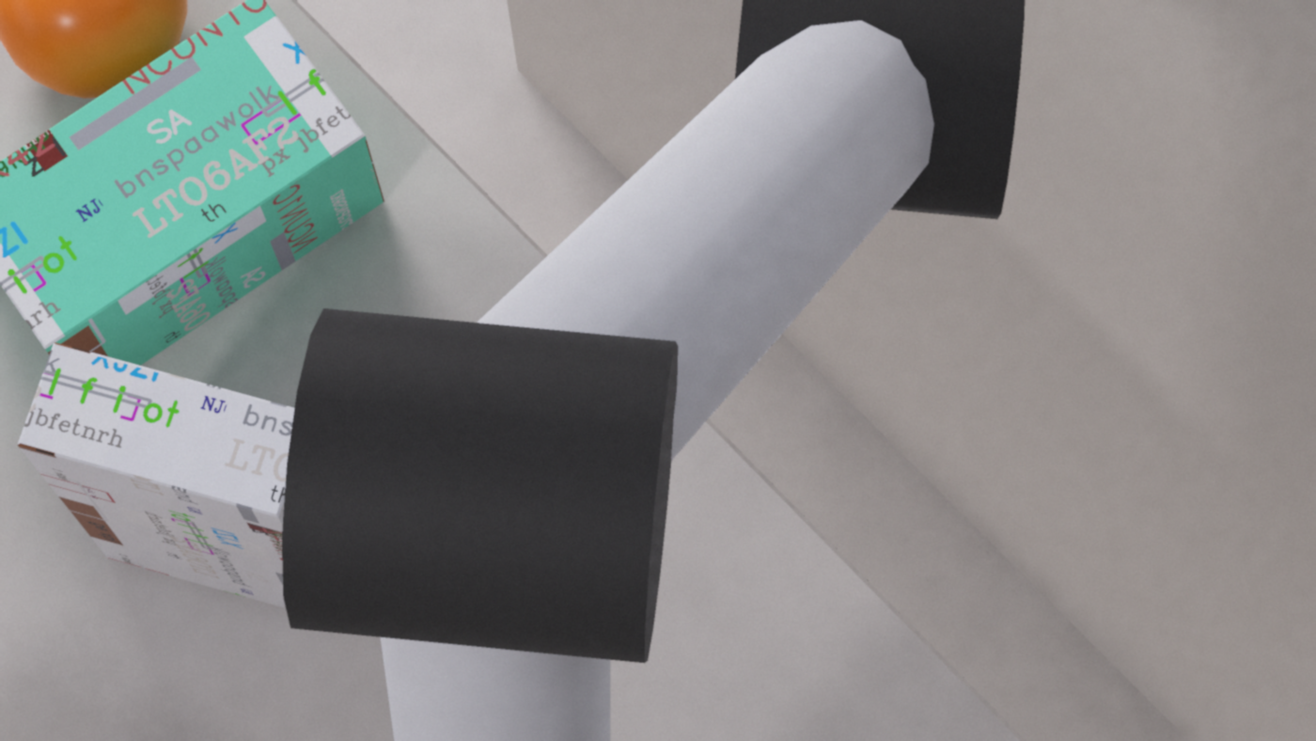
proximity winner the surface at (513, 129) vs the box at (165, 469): The box at (165, 469).
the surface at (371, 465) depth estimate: 677 mm.
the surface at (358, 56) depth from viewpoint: 2044 mm.
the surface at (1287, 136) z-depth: 1157 mm.
